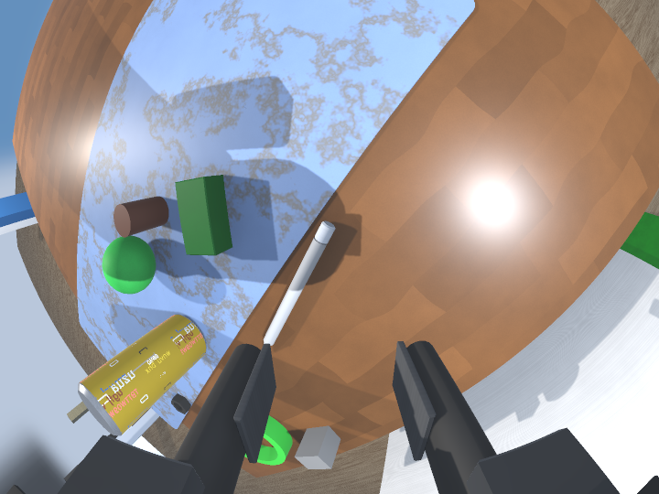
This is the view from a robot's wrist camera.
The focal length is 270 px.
How far away from the viewer does the block at (204, 215) sit? Use centimeters. 17.5
Is the surface at (286, 229) less than 40 cm from the camera? Answer yes or no. yes
If I'm looking through this camera, how far away is the pen at (299, 280)? Use centimeters. 18.7
Work out how far the can at (142, 373) is from the camera's viewpoint. Use centimeters. 16.5
